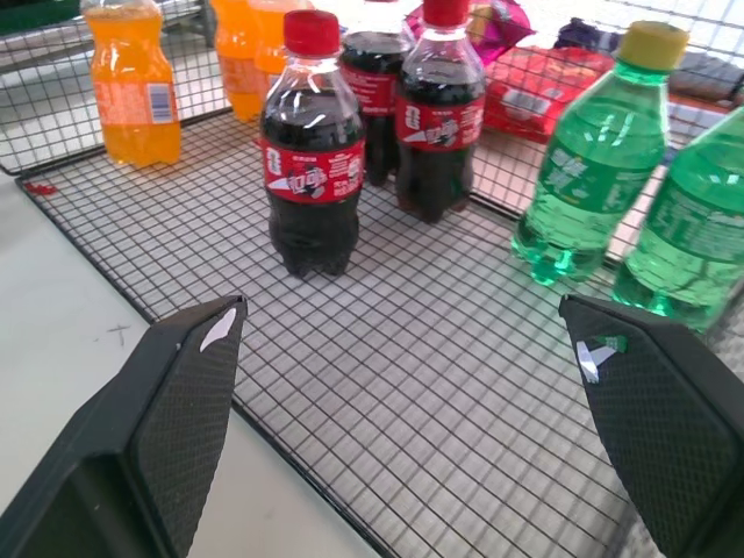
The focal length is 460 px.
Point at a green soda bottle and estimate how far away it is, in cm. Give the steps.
Pixel: (608, 142)
Edge pixels: (532, 273), (675, 28)
Size in the image = sqrt((675 - 532)^2 + (273 - 28)^2) = 284 px
True size: about 15.6 cm
Distance from the camera = focal length * true size / size in the image = 460 * 15.6 / 284 = 25.3 cm
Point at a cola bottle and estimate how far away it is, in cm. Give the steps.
Pixel: (443, 78)
Edge pixels: (397, 105), (482, 115)
Size in the image = sqrt((482 - 397)^2 + (115 - 105)^2) = 86 px
True size: about 5.9 cm
Distance from the camera = focal length * true size / size in the image = 460 * 5.9 / 86 = 31.6 cm
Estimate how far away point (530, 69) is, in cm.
46.3
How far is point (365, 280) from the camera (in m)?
0.321
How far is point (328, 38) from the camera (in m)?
0.233
